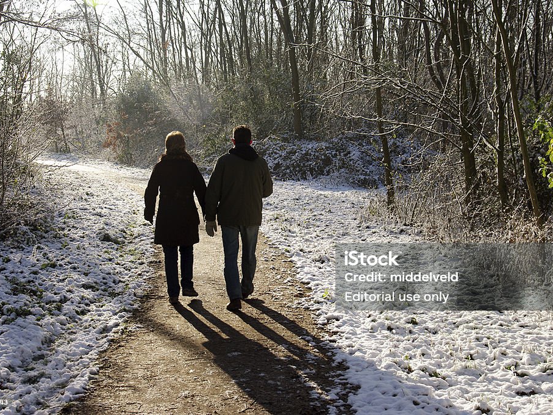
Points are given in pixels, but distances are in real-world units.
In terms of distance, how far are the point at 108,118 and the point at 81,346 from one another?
31.3 metres

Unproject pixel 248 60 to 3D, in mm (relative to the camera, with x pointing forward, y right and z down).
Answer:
(25009, -1449, -7604)

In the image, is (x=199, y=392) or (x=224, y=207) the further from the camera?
(x=224, y=207)

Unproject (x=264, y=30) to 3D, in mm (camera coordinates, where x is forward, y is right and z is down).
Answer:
(33684, -849, -12318)

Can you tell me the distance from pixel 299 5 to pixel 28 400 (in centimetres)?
2388

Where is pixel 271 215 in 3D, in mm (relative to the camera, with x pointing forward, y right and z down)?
(13039, -132, 221)

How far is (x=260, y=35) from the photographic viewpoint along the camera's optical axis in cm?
3334

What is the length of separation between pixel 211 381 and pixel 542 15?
11.5m

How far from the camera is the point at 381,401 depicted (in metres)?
4.07

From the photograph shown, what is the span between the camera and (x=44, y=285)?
6.58 metres

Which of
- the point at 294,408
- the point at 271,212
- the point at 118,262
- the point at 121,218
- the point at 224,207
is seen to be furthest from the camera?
the point at 271,212

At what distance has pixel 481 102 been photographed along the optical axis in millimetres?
9291

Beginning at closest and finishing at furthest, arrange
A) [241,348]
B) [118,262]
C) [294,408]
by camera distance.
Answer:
[294,408], [241,348], [118,262]

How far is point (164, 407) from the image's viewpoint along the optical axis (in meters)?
3.98

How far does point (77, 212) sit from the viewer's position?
35.8 ft

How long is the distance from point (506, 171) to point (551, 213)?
1.11m

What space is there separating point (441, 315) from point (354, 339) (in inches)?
51.4

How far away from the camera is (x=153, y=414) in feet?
12.8

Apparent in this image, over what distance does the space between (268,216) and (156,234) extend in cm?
669

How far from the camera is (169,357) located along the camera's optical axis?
490 centimetres

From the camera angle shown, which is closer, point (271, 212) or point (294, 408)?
point (294, 408)

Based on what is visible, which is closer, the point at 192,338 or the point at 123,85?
the point at 192,338

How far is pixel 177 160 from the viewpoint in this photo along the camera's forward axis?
6.42m
